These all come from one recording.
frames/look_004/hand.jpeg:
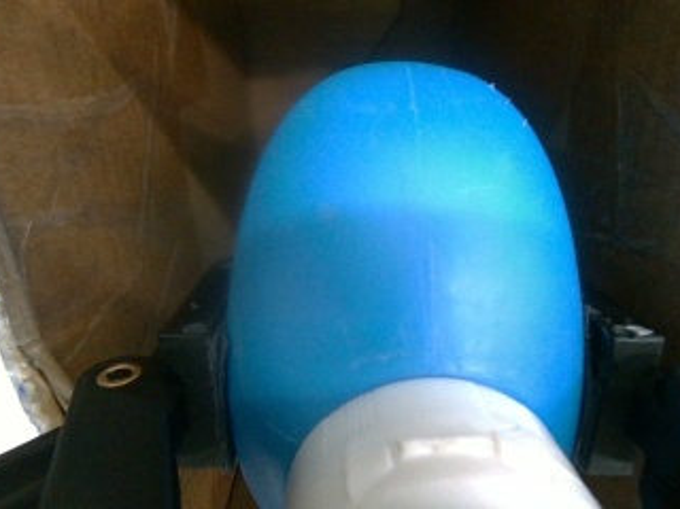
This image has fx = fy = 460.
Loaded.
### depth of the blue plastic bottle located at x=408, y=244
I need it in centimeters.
6.8 cm

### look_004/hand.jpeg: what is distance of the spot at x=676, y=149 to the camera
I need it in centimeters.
7.1 cm

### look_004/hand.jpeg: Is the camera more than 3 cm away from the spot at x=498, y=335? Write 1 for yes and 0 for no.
1

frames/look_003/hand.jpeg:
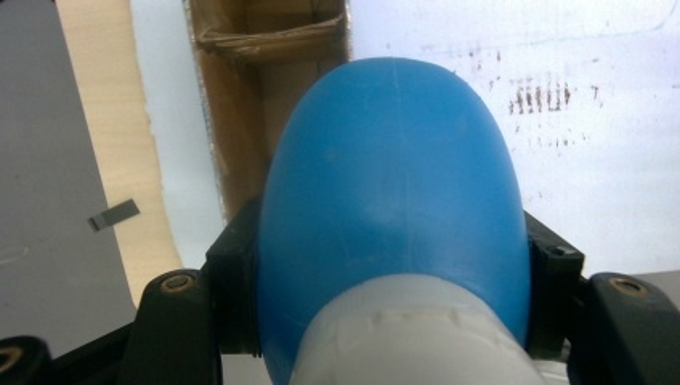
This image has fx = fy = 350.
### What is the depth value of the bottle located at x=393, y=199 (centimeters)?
6.9 cm

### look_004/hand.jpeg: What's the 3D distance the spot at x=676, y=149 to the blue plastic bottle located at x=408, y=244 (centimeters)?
4.5 cm

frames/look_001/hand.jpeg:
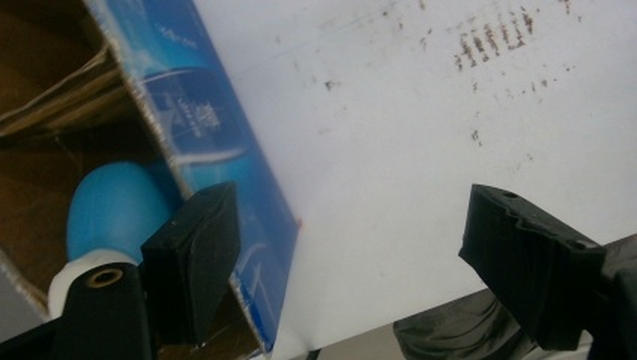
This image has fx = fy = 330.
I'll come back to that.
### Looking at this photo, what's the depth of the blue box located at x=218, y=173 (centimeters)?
18.0 cm

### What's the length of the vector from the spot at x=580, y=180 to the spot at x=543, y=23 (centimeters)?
15.5 cm

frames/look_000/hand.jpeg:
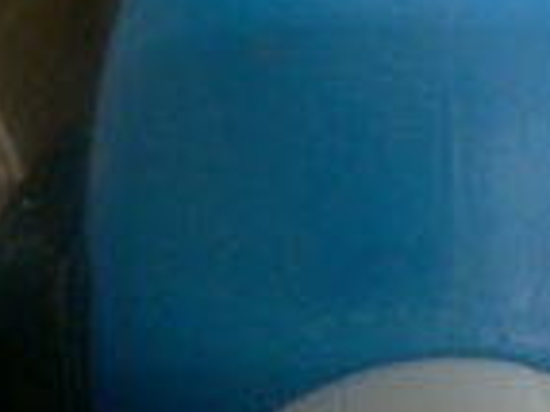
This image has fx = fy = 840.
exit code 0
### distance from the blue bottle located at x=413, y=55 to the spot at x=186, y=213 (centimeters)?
2.3 cm

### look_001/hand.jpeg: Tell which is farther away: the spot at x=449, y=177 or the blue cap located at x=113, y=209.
the spot at x=449, y=177

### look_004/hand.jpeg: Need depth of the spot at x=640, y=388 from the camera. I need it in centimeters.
7.2 cm

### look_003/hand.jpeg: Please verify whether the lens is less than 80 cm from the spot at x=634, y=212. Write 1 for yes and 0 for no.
1

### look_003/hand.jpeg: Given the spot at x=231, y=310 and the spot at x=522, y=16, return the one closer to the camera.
the spot at x=231, y=310

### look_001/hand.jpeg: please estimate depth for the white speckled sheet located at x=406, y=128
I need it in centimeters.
30.3 cm

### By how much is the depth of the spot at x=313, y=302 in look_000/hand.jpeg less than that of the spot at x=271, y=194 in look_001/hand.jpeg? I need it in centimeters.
20.6 cm

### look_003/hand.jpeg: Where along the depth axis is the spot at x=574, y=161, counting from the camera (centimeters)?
42.2 cm

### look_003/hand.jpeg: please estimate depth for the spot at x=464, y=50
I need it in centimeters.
39.0 cm

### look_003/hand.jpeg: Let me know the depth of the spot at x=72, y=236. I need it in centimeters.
108.6 cm

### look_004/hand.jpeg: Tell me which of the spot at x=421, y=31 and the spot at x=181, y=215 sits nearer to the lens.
the spot at x=181, y=215

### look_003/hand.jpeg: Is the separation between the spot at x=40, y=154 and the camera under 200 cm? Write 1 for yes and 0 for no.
1

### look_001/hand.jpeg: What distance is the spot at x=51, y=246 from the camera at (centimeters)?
17.6 cm

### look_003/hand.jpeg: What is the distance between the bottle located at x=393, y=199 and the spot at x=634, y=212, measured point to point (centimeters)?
51.9 cm

